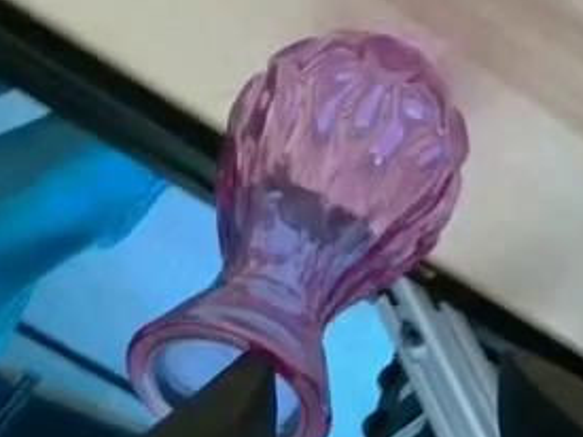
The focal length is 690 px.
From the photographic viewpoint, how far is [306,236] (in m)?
0.128

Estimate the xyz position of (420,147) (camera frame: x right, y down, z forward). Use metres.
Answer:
(0.027, -0.014, 0.140)

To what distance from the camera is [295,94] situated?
0.143 m

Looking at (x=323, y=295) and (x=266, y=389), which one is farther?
(x=323, y=295)

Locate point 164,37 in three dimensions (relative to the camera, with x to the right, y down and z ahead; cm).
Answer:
(-3.6, -5.2, 20.6)

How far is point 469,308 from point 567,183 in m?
0.059

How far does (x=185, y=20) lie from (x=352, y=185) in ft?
0.303

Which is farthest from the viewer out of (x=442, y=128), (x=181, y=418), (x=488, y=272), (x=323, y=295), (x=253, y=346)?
(x=488, y=272)

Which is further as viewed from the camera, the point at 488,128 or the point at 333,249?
the point at 488,128

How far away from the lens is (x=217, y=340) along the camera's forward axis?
10.6 cm

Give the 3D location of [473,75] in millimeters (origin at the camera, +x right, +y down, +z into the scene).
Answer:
(48, -38, 182)

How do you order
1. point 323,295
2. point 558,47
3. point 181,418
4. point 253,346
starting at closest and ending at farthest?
point 181,418 → point 253,346 → point 323,295 → point 558,47

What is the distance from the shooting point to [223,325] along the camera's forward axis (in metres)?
0.106

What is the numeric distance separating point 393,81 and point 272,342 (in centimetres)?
6.6

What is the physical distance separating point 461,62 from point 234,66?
65 millimetres

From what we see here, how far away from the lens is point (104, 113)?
0.744 feet

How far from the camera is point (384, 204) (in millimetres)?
135

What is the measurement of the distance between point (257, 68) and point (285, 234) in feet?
0.287

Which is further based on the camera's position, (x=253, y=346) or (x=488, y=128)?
(x=488, y=128)

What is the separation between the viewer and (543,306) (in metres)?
0.221

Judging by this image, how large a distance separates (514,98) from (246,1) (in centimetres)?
7.6

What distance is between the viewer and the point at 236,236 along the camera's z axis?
0.132 metres

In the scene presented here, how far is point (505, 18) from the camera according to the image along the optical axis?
0.170 m
